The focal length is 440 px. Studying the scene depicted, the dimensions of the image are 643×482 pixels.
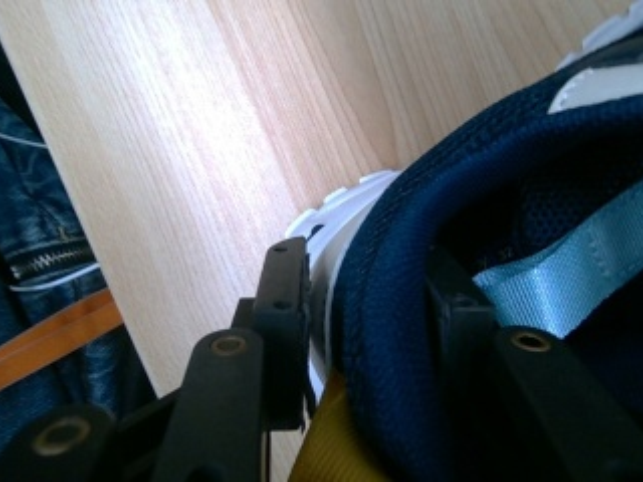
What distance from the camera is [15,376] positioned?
17.7cm

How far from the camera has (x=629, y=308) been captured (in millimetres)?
134

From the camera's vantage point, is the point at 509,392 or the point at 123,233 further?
the point at 123,233

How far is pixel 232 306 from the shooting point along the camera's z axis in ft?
0.560

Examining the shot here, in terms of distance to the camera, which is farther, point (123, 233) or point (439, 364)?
point (123, 233)

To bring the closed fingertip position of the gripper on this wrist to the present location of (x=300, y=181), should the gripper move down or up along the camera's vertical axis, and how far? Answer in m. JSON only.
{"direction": "up", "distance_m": 0.031}

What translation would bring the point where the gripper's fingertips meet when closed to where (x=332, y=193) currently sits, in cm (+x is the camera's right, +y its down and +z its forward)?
(-0.3, -2.6, 5.0)

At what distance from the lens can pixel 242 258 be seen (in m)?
0.169

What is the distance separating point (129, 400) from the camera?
0.219 m

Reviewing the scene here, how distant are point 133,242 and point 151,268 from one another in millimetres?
13

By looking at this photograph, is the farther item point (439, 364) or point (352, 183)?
point (352, 183)

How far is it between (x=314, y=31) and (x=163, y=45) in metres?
0.059

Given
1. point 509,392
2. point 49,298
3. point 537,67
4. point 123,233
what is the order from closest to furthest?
point 509,392 < point 537,67 < point 123,233 < point 49,298

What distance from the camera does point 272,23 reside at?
0.162m

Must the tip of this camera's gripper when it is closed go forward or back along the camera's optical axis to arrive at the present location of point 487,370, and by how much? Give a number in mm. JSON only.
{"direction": "back", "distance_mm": 40}

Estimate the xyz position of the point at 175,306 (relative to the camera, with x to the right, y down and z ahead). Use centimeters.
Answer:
(-5.8, 2.6, 17.3)

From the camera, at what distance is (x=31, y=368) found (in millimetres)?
182

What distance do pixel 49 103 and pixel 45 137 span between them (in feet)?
0.045

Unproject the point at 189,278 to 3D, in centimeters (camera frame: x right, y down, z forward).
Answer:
(-5.2, 1.5, 17.2)

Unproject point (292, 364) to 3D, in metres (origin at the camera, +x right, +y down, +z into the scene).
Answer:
(-0.005, 0.022, 0.079)

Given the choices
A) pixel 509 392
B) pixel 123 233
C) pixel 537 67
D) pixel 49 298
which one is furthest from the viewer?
pixel 49 298

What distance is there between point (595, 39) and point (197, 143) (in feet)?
0.471

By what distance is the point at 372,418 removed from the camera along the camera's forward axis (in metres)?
0.071

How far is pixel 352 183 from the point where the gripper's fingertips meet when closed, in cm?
5.9

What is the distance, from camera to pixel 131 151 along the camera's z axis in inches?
6.73
